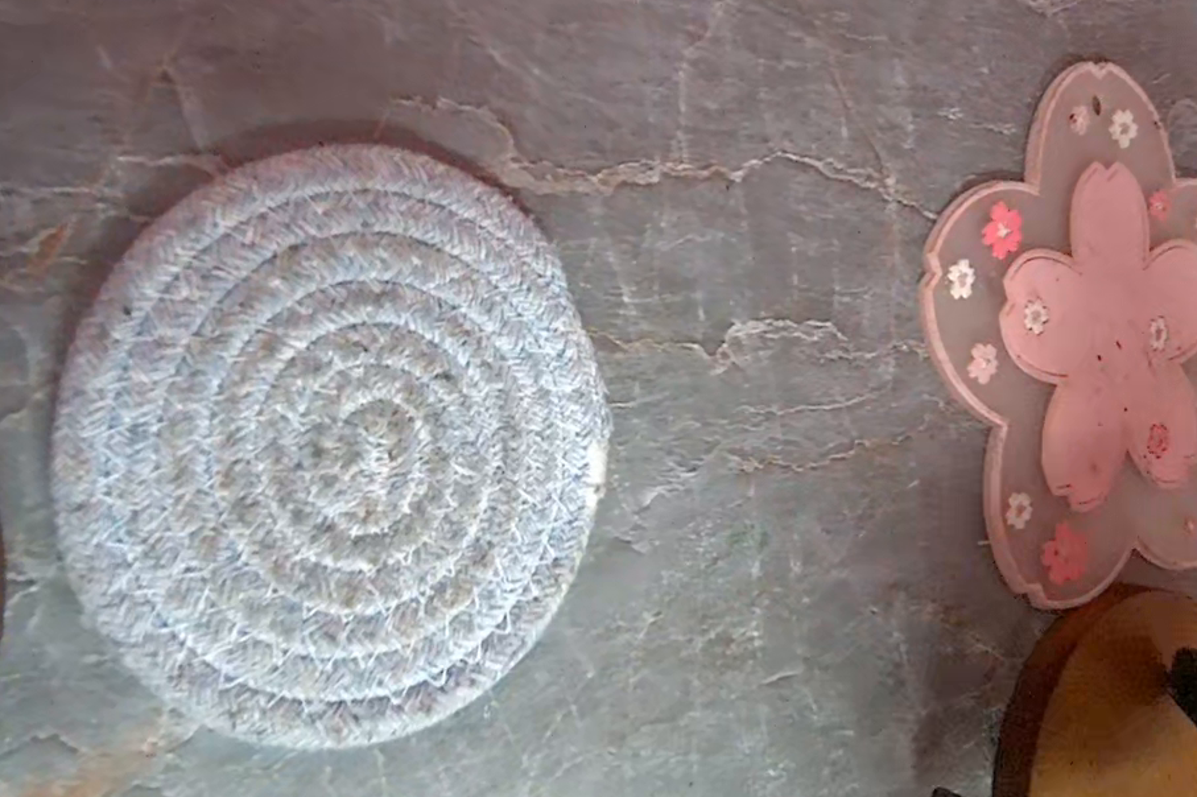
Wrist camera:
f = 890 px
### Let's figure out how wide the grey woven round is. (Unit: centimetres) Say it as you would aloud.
ten centimetres

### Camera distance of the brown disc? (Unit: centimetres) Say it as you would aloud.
twenty-six centimetres

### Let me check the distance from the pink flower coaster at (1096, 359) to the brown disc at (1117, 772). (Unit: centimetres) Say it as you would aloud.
eleven centimetres

